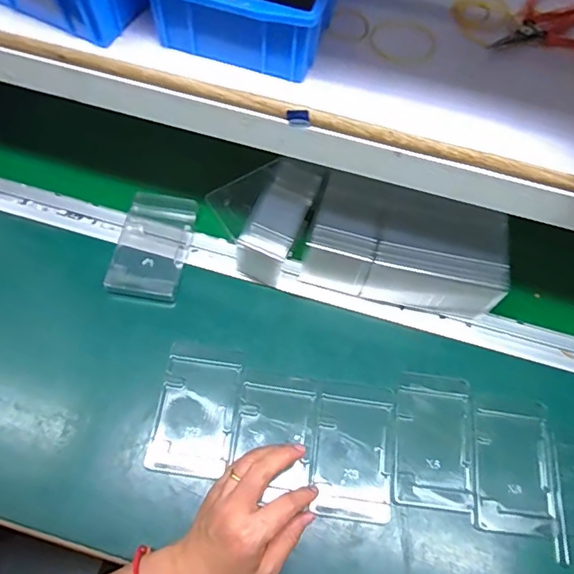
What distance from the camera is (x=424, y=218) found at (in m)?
0.533

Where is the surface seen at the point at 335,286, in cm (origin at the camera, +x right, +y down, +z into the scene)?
(5.3, 0.0, 56.8)

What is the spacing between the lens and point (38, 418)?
50.2 centimetres

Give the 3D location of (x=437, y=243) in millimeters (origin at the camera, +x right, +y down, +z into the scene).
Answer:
(156, -45, 535)

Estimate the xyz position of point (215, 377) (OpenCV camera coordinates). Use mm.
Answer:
(-74, 92, 520)

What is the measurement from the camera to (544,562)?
1.568ft

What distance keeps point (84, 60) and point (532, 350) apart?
532 mm

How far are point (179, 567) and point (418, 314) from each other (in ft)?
1.145

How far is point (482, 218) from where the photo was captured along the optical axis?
0.531 meters

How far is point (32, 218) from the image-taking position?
1.998ft

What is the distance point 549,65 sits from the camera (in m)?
0.421

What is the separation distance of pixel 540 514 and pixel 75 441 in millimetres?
453

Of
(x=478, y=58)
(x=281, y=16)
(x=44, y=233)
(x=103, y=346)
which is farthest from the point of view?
(x=44, y=233)

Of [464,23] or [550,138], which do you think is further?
[464,23]

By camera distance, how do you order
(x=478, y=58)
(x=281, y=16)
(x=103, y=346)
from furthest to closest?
(x=103, y=346), (x=478, y=58), (x=281, y=16)

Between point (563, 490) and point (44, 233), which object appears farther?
point (44, 233)

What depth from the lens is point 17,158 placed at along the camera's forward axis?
0.752 meters

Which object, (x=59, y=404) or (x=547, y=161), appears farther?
(x=59, y=404)

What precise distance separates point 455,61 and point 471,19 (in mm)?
51

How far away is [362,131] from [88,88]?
0.826 ft

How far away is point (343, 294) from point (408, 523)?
0.237 metres

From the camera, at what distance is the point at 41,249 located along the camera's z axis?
59.2 cm

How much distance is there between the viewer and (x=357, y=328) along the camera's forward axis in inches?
21.95
